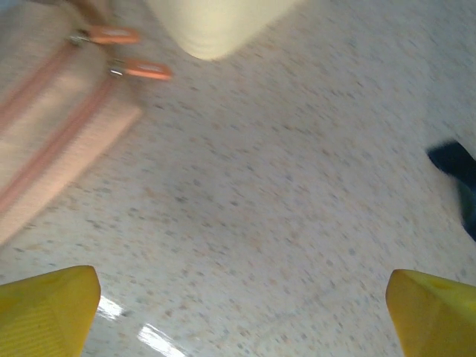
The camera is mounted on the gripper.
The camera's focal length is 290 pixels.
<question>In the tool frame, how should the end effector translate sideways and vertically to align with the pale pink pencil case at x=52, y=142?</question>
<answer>Move 99 millimeters to the left and 22 millimeters up.</answer>
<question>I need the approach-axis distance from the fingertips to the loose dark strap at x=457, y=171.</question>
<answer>I'd say 132 millimeters.</answer>
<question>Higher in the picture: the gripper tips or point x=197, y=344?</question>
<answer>The gripper tips are higher in the picture.</answer>
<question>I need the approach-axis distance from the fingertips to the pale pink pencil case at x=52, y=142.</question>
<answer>I'd say 71 millimeters.</answer>
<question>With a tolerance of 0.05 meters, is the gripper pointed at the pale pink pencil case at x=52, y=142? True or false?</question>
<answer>False</answer>
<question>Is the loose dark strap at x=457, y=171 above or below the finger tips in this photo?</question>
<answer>The loose dark strap at x=457, y=171 appears above the finger tips in the photo.</answer>
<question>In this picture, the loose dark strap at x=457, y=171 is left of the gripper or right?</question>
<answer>Right, judging by the image.</answer>
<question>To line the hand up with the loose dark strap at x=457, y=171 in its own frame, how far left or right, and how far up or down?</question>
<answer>The in-plane displacement from the gripper axis to the loose dark strap at x=457, y=171 amounts to 163 millimeters to the right and 21 millimeters down.</answer>
